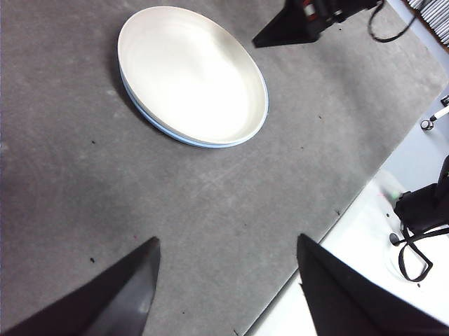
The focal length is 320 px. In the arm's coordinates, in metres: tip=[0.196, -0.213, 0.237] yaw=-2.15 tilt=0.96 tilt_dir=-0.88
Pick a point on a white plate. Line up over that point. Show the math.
White plate: pixel (189, 73)
Going straight down, the gripper lands at: (140, 311)
Offset right in the picture ~ 0.022 m
Offset up in the picture ~ 0.297 m
Picture right, in the arm's axes = (cos(yaw), sin(yaw)) = (cos(-2.15), sin(-2.15)) = (-0.547, -0.837)
Picture up, in the arm's axes = (-sin(yaw), cos(yaw)) = (0.837, -0.547)
Move = offset right * picture right + offset up * picture up = 0.022 * (-0.547, -0.837) + 0.297 * (0.837, -0.547) = (0.237, -0.181) m
Goal = tip + move = (0.196, -0.213) + (0.237, -0.181) = (0.433, -0.394) m
Length of the move = sqrt(0.237**2 + (-0.181)**2) = 0.298 m
Lined up to begin with (within 0.02 m)? 0.298 >= 0.02, so no
